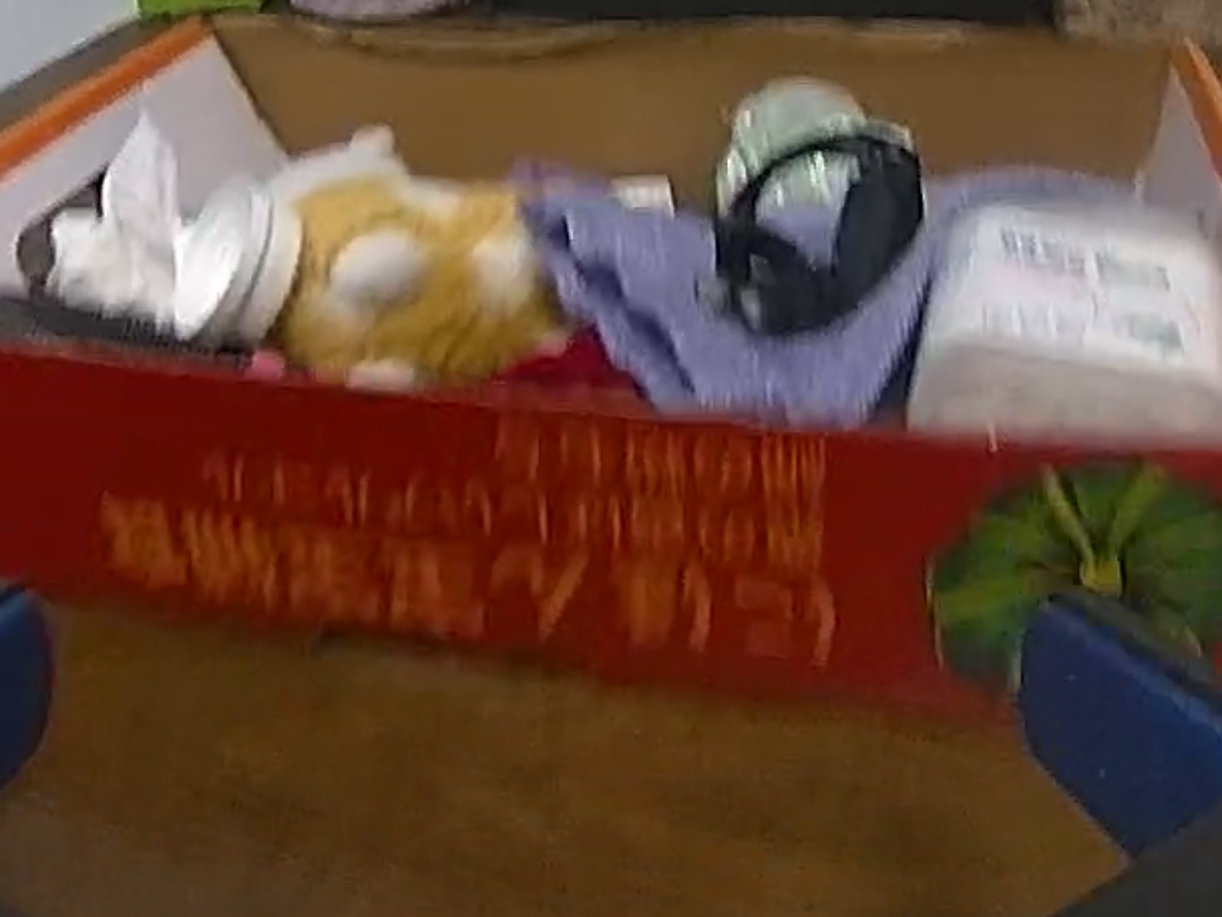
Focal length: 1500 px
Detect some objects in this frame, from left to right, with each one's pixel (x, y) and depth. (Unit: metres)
1. white round lid: [240, 252], 0.368 m
2. yellow plush toy: [400, 278], 0.363 m
3. purple cloth: [638, 278], 0.323 m
4. black headphones: [774, 286], 0.332 m

